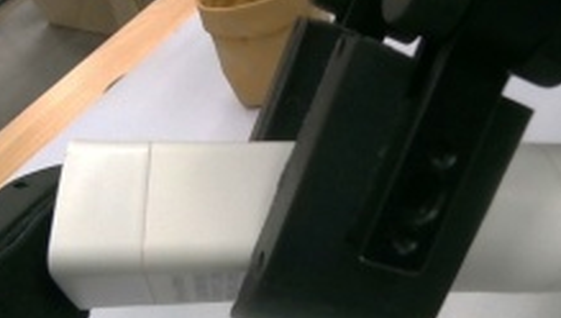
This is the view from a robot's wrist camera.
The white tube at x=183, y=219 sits 73 mm from the camera.
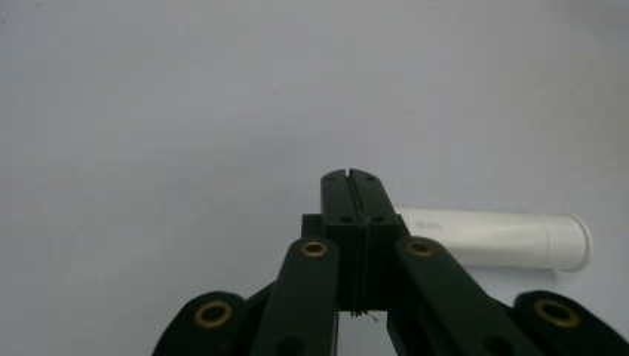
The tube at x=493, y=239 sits 139 mm from the camera.
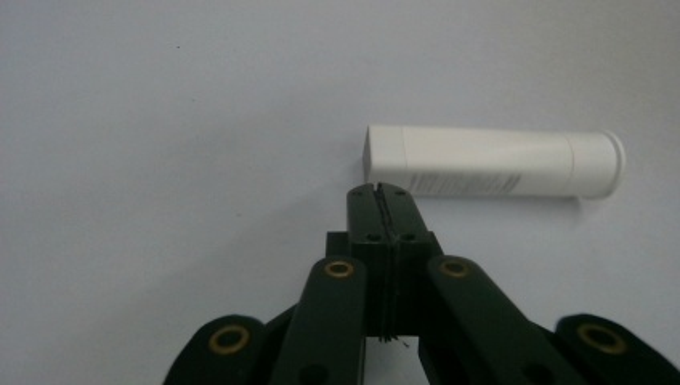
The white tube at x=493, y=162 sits 127 mm from the camera.
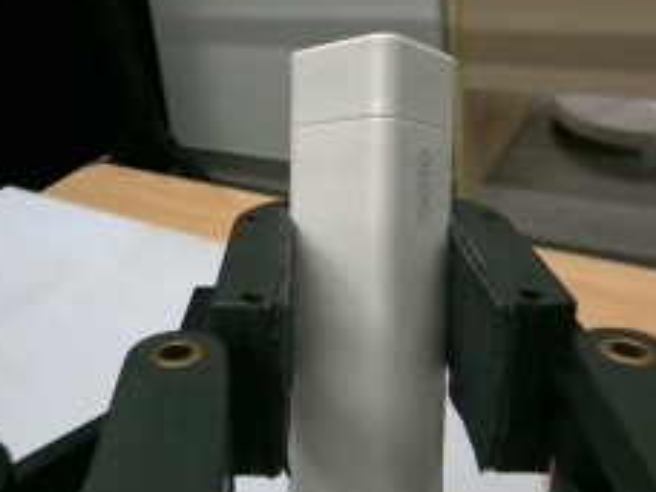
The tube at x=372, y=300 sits 86 mm from the camera.
